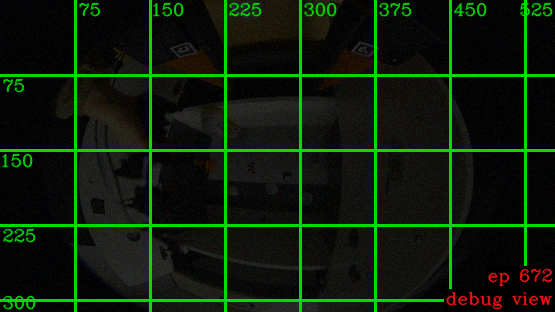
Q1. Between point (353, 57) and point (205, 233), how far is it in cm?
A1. 56.3

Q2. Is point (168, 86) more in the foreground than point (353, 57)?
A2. No

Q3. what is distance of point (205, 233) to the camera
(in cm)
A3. 40.3

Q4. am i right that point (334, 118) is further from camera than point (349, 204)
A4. Yes

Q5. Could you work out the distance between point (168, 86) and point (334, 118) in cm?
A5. 48.9

